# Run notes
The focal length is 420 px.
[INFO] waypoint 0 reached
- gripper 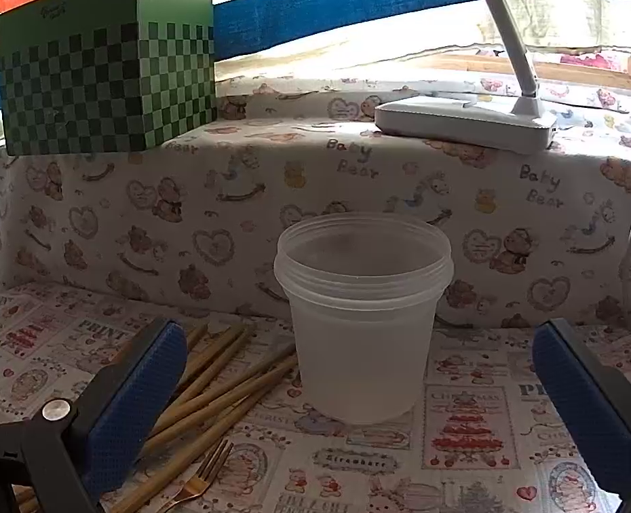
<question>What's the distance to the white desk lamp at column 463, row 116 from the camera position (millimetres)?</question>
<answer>255</answer>
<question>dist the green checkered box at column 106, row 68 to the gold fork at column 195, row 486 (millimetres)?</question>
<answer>274</answer>
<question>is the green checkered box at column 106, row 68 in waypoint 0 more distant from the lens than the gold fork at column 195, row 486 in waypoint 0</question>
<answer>yes</answer>
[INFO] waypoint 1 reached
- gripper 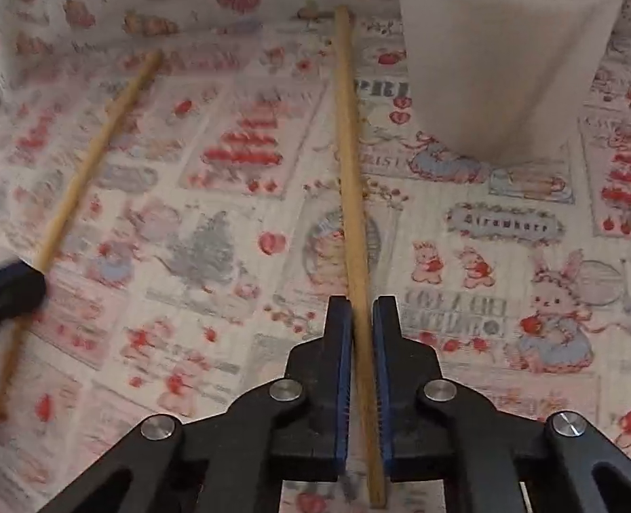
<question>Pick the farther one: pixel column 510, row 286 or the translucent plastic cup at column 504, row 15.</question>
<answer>pixel column 510, row 286</answer>
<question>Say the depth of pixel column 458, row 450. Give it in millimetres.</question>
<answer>65</answer>
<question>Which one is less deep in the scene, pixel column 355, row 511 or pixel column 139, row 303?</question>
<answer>pixel column 355, row 511</answer>
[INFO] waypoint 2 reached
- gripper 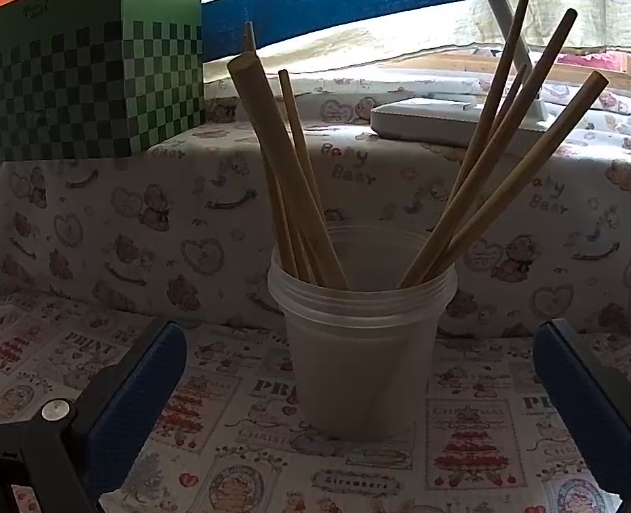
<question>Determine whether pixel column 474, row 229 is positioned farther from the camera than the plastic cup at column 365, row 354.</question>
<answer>no</answer>
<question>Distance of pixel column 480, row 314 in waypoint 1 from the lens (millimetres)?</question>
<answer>130</answer>
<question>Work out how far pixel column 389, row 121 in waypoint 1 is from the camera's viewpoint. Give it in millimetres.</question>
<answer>175</answer>
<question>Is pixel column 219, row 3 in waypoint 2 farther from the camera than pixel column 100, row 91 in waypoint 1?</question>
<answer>yes</answer>
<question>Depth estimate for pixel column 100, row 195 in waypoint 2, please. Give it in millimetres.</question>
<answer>300</answer>
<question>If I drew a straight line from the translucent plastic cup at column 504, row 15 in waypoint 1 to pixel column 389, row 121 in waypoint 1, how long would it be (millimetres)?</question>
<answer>86</answer>
